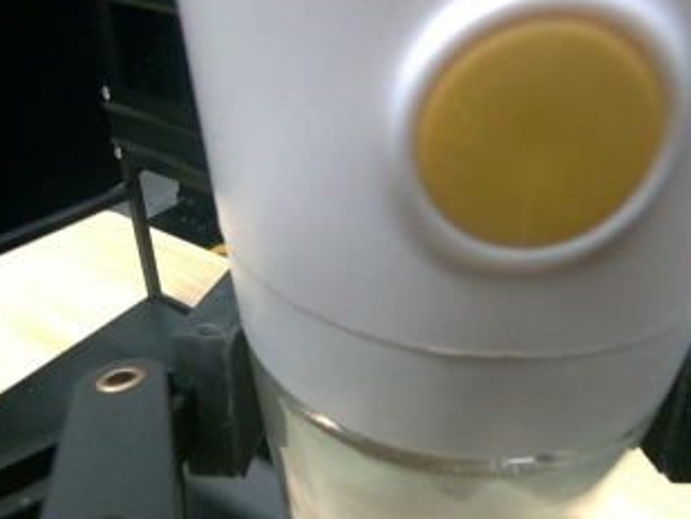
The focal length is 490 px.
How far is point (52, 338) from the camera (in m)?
0.42
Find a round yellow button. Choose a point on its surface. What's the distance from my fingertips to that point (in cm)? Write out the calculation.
Where the fingertips would meet: at (429, 278), depth: about 11.2 cm
Round yellow button: at (544, 112), depth: about 3.9 cm
Forward = object depth - fingertip depth = 3.9 - 11.2 = -7.3 cm
Right of the fingertips: about 0.4 cm
Down from the fingertips: about -1.8 cm
Straight-line distance = sqrt(forward^2 + right^2 + down^2) = sqrt((-7.3)^2 + 0.4^2 + (-1.8)^2) = 7.5 cm
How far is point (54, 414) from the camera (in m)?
0.34
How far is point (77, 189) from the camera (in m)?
0.35
